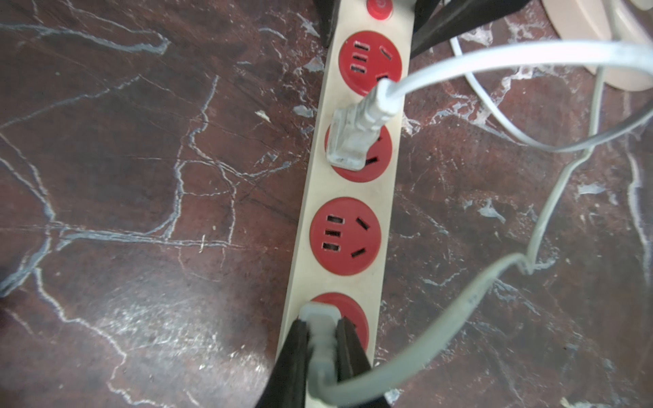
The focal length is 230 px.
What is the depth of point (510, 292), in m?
0.175
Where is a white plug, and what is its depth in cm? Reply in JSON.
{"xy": [359, 121], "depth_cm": 9.3}
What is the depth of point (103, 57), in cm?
12.6
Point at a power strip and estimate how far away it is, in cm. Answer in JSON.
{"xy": [354, 279], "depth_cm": 11.1}
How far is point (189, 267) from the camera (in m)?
0.127
